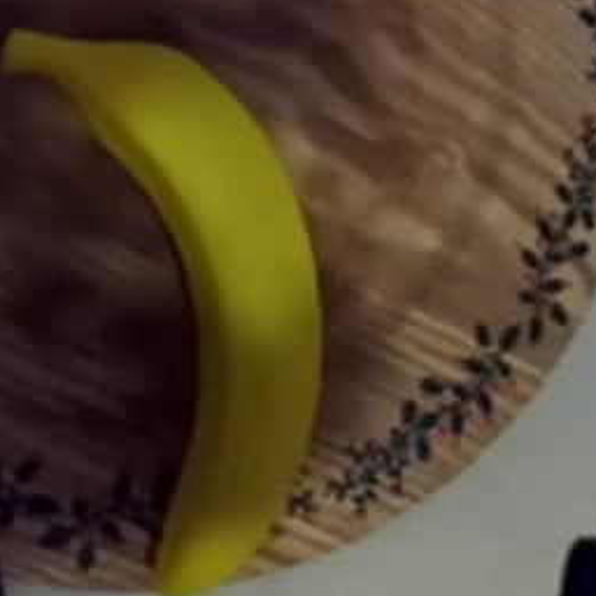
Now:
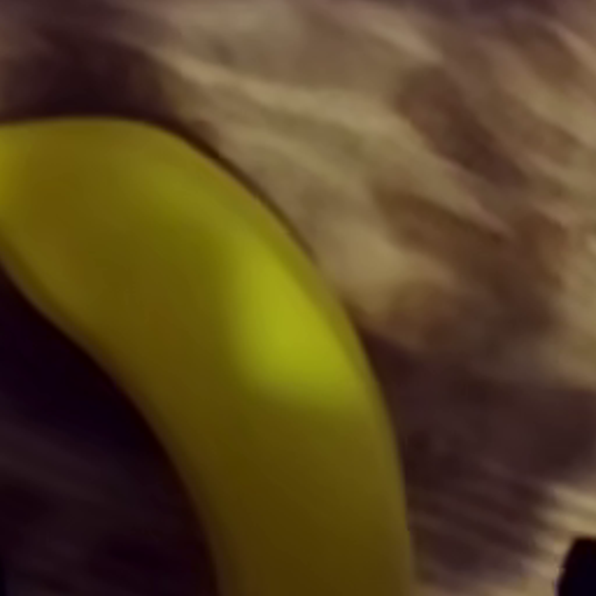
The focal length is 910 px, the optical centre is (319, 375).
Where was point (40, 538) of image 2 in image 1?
[76, 312]
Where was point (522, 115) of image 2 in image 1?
[390, 72]
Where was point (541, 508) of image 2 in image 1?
[408, 327]
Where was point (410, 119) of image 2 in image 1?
[321, 70]
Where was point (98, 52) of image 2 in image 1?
[141, 13]
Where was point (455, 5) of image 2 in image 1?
[349, 5]
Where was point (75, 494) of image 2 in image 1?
[102, 283]
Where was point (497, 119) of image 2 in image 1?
[373, 74]
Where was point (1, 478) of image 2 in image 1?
[56, 268]
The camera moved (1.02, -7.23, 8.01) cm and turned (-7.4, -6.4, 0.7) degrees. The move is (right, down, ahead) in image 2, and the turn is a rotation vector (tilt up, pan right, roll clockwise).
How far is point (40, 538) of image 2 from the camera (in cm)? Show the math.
In image 1: (76, 312)
Lens distortion: too large to triangulate
Depth: about 14.7 cm
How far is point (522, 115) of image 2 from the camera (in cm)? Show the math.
In image 1: (390, 72)
Lens distortion: too large to triangulate
Depth: about 15.2 cm
